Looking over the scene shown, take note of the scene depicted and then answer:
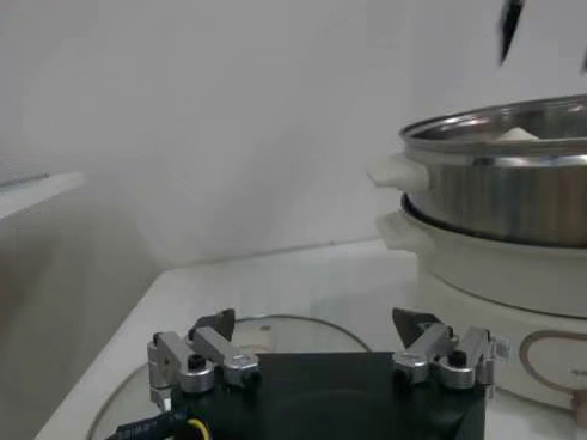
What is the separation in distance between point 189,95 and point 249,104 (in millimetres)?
99

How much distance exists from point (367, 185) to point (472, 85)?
0.768 feet

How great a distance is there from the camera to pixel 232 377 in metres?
0.158

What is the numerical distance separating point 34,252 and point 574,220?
82.8 centimetres

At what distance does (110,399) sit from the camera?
40.9 centimetres

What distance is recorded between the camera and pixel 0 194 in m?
0.505

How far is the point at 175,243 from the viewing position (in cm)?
72.7

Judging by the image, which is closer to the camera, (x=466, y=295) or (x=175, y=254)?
(x=466, y=295)

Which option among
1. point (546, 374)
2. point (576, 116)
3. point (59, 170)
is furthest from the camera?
point (59, 170)

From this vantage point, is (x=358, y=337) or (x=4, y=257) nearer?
(x=358, y=337)

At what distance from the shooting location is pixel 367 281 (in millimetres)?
570

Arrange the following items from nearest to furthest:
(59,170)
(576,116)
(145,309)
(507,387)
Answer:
(507,387) < (576,116) < (145,309) < (59,170)

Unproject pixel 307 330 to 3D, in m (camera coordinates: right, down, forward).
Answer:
(0.017, 0.132, 0.470)

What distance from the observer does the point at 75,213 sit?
0.710 meters

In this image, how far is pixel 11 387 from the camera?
825 mm

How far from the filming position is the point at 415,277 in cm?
55.9

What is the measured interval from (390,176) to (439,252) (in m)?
0.078

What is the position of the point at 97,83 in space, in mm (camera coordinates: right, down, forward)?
(-322, -224, 643)

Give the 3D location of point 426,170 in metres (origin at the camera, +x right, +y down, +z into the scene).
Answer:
(0.111, -0.041, 0.329)

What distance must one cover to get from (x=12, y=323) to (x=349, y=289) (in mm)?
688

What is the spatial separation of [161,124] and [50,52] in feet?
0.671

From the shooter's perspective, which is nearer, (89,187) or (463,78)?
(463,78)

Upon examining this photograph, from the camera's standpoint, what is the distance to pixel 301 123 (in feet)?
2.168
